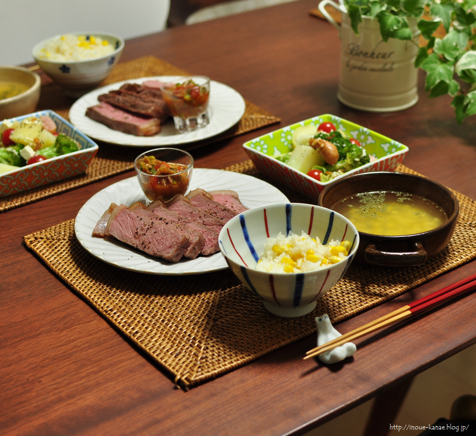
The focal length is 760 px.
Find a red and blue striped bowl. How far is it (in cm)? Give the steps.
Pixel: (284, 284)
Opposite edges: (220, 248), (352, 259)
Apparent size = sqrt((352 - 220)^2 + (259 - 248)^2) = 132 px
True size ≈ 12.4 cm
Distance from the camera = focal length * true size / apparent size = 760 * 12.4 / 132 = 71.4 cm
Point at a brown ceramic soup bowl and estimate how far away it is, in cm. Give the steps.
Pixel: (404, 242)
Opposite edges: (326, 187), (449, 240)
Apparent size = sqrt((449 - 326)^2 + (240 - 187)^2) = 134 px
True size ≈ 13.1 cm
Distance from the camera = focal length * true size / apparent size = 760 * 13.1 / 134 = 74.3 cm
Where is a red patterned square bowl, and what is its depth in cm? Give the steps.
Pixel: (306, 183)
Opposite edges: (249, 157), (407, 147)
Apparent size = sqrt((407 - 249)^2 + (157 - 147)^2) = 158 px
True size ≈ 19.1 cm
Distance from the camera = focal length * true size / apparent size = 760 * 19.1 / 158 = 91.9 cm
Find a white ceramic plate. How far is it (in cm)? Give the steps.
Pixel: (134, 194)
Opposite edges: (80, 243), (282, 192)
Apparent size = sqrt((282 - 80)^2 + (243 - 192)^2) = 208 px
True size ≈ 22.9 cm
Distance from the camera = focal length * true size / apparent size = 760 * 22.9 / 208 = 83.7 cm
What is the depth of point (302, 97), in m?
1.153
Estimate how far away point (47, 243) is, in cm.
82.6
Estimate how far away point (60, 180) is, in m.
0.956
